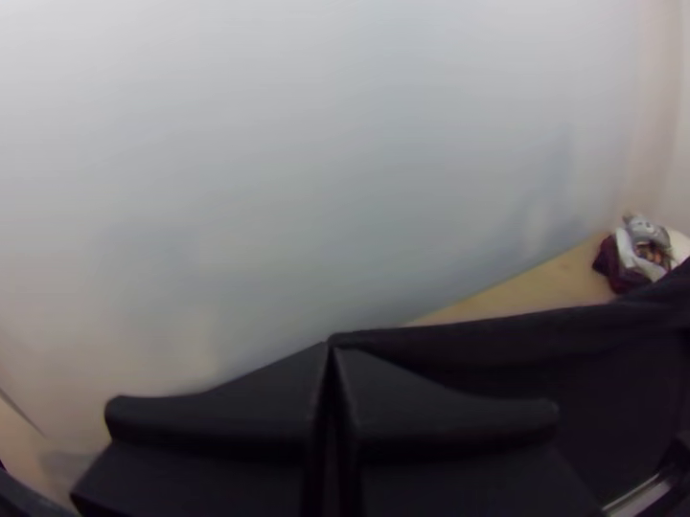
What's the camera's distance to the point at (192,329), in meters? 0.469 meters
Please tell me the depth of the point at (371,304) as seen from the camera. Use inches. 23.2 inches
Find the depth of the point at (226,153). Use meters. 0.366 meters
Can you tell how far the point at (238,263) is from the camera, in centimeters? 44.8 centimeters
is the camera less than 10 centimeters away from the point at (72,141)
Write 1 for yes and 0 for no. 0
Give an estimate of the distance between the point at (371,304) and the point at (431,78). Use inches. 15.4 inches
